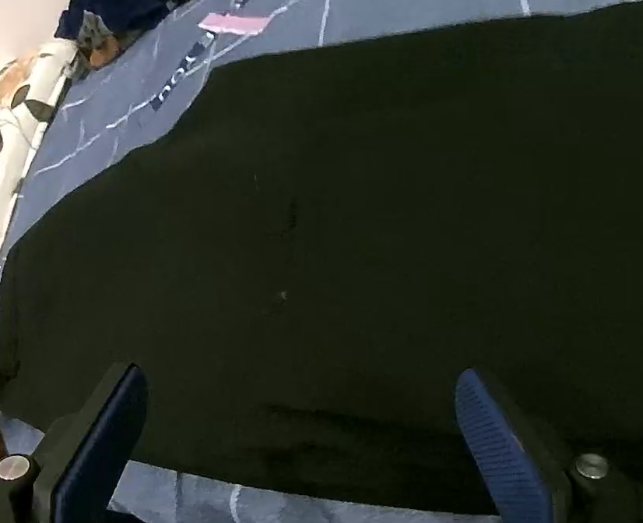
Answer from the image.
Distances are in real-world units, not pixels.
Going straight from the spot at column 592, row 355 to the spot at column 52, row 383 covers 322 mm.
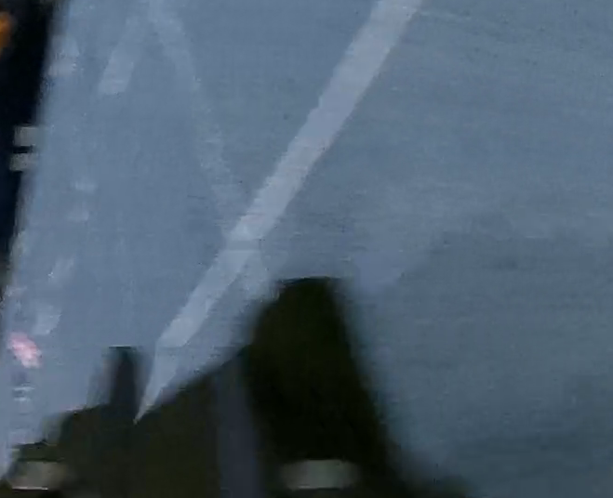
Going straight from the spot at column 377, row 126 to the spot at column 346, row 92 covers 13 mm.
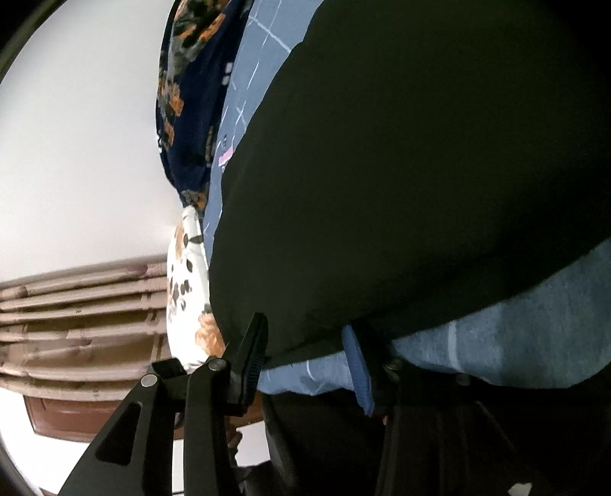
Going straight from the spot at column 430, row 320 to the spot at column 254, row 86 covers 290 mm.
